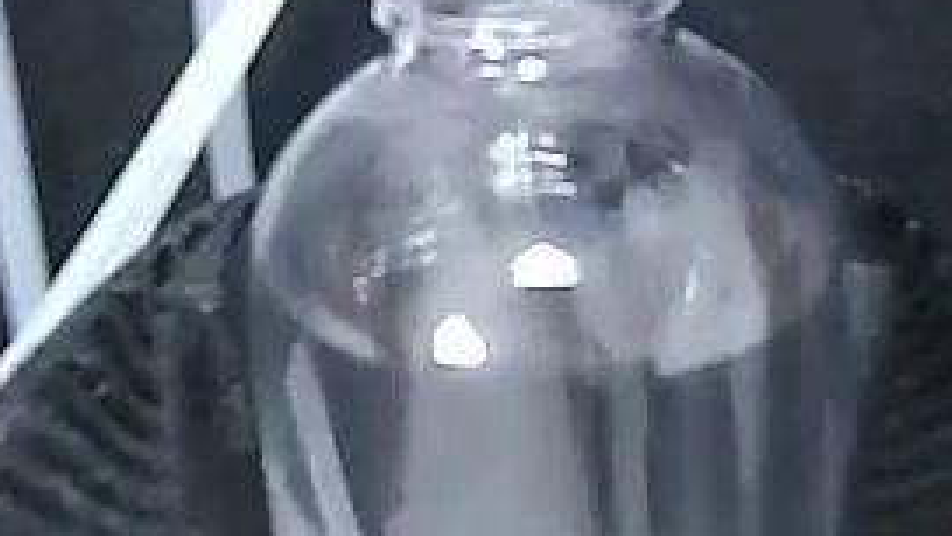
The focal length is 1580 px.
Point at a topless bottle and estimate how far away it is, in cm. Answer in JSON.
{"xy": [526, 383], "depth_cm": 10.6}
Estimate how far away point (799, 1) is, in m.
0.129
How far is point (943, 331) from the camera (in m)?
0.114
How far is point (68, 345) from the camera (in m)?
0.110
